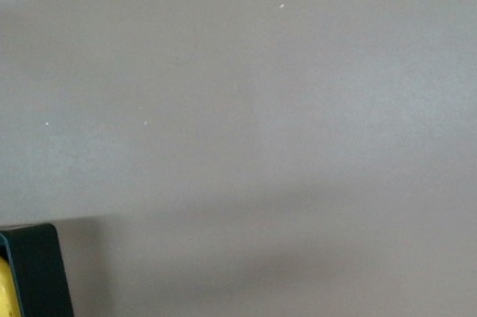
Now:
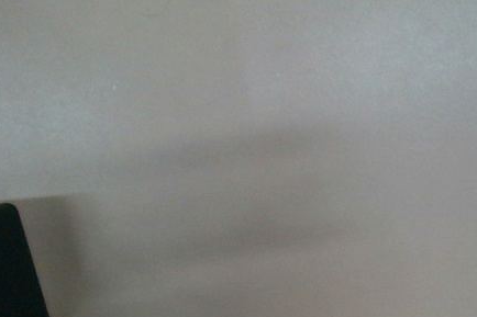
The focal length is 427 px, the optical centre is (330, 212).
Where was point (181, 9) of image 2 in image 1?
[204, 59]
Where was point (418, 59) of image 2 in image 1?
[402, 98]
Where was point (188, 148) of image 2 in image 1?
[206, 174]
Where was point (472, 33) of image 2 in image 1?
[447, 76]
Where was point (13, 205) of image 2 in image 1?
[53, 225]
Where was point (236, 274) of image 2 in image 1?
[245, 287]
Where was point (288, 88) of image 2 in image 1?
[292, 123]
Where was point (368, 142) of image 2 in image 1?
[362, 168]
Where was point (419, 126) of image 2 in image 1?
[405, 154]
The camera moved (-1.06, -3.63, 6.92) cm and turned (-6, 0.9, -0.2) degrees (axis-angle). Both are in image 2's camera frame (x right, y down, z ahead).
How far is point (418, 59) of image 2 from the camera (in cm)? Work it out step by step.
Match in image 1: (402, 98)
Lens distortion: small
Corrected for the turn = (402, 98) rotated by (6, -0.9, 0.2) degrees = (398, 49)
Disparity in x = 398 - 418 = -20 px
Pixels from centre = 398 - 330 = 68 px
Depth = (focal length * move right - pixels from centre * move ahead) / disparity = (427 * (-1.06) - 68 * 6.92) / (-20) = (-452.62 - 470.56) / (-20) = -923.18 / (-20) = 46.2 cm
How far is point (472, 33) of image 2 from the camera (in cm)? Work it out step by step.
Match in image 1: (447, 76)
Lens distortion: small
Corrected for the turn = (447, 76) rotated by (6, -0.9, 0.2) degrees = (445, 26)
Disparity in x = 445 - 472 = -27 px
Pixels from centre = 445 - 330 = 115 px
Depth = (focal length * move right - pixels from centre * move ahead) / disparity = (427 * (-1.06) - 115 * 6.92) / (-27) = (-452.62 - 795.8) / (-27) = -1248.42 / (-27) = 46.2 cm
